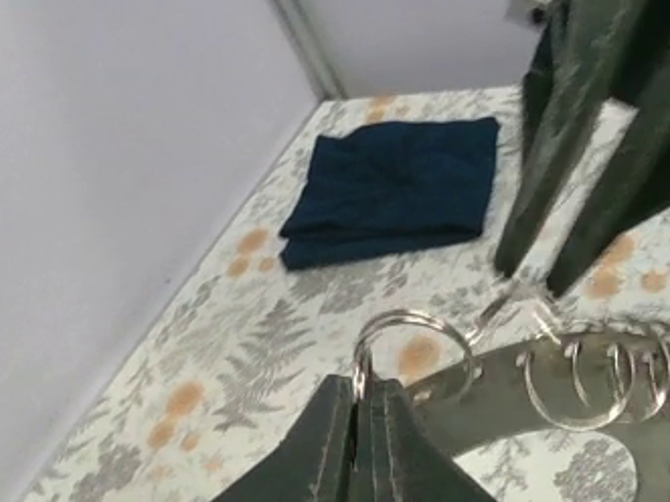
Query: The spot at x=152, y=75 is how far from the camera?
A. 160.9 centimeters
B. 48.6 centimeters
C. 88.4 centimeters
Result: C
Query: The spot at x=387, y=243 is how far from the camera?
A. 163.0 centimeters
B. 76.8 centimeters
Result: B
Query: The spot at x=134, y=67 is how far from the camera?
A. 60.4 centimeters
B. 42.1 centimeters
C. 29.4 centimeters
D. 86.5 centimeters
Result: D
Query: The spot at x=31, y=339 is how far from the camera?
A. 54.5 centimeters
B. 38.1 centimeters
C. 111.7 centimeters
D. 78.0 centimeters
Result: D
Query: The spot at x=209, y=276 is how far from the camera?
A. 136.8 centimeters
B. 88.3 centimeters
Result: B
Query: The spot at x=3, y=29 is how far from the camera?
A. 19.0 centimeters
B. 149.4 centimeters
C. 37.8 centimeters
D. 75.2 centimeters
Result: D
